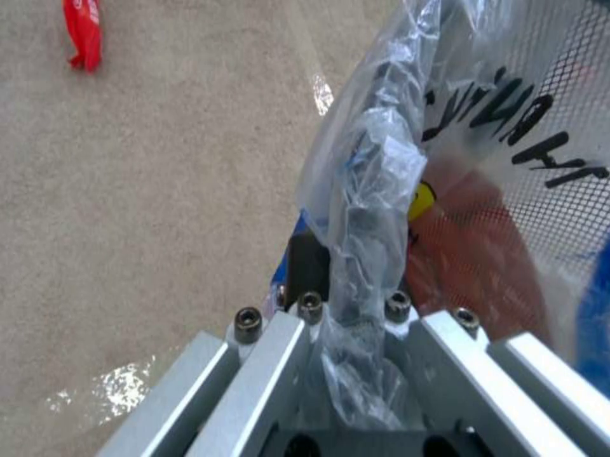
Give me the range from the camera to the red wrapper at (82, 31). Answer in mm. Roughly is fine.
Depth: 480 mm.
Where along the depth axis is the spot at (94, 204), counting from the camera in mm? Roughly is fine.
Estimated at 441 mm.
Can you tell me which is farther away, the spot at (154, 343) or the spot at (574, 350)?
The spot at (154, 343) is further.
Depth to the spot at (147, 178), please. Answer in mm. Roughly is fine.
Somewhere near 475 mm.
Using depth, how far is the spot at (10, 100) from the red wrapper at (82, 31) in mm? Roughly is fine.
I'd say 127 mm.
farther from camera: the spot at (269, 44) than the spot at (584, 113)? Yes or no?
yes
What's the distance to the spot at (10, 100) from the camera position in mm? Roughly is fine.
Close to 452 mm.
Based on this photo, what's the distance between the spot at (154, 343) and the spot at (574, 350) in mm? Roughly is fine.
About 426 mm, straight-line.
